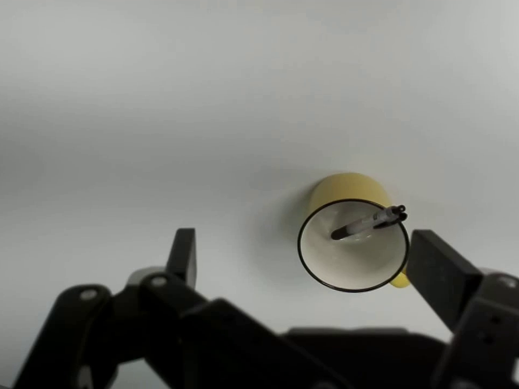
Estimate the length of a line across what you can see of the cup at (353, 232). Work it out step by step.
Real size: about 11.8 cm
Endpoints: (353, 173), (353, 292)
Size in pixels = 292 - 173 = 119 px
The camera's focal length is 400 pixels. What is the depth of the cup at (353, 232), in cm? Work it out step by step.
Depth = focal length * real size / size in pixels = 400 * 11.8 / 119 = 39.7 cm
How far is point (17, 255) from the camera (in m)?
0.575
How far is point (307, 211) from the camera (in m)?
0.387
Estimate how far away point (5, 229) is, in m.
0.559
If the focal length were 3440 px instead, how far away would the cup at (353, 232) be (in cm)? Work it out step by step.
Depth = focal length * real size / size in pixels = 3440 * 11.8 / 119 = 341.1 cm
